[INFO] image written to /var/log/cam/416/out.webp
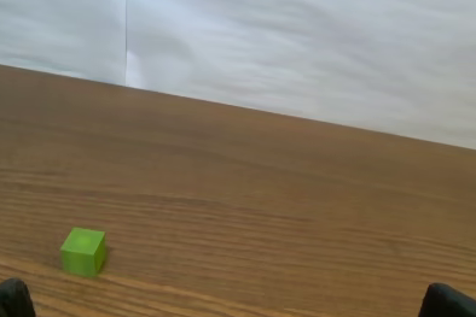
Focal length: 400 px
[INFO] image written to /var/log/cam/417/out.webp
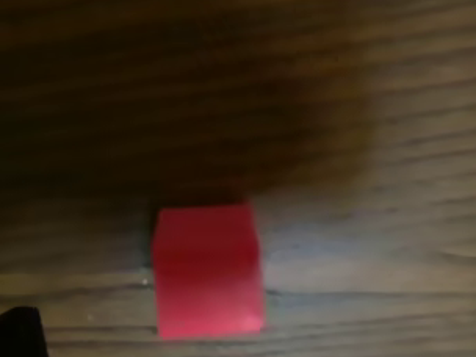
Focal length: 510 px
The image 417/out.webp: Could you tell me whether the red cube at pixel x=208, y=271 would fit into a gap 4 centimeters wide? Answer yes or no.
Yes
